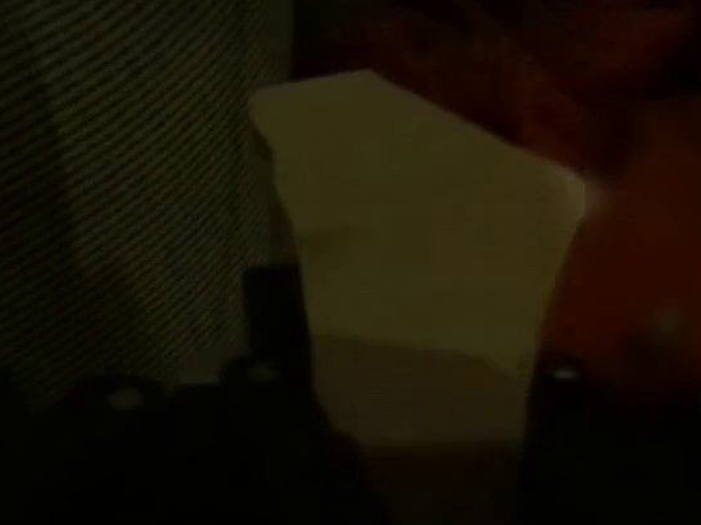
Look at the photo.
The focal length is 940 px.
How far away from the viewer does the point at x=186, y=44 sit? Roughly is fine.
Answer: Roughly 372 millimetres.
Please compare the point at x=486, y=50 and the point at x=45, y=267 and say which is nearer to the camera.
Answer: The point at x=45, y=267.
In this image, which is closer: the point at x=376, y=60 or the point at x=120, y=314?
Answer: The point at x=120, y=314.
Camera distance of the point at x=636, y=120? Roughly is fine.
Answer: Roughly 504 millimetres.
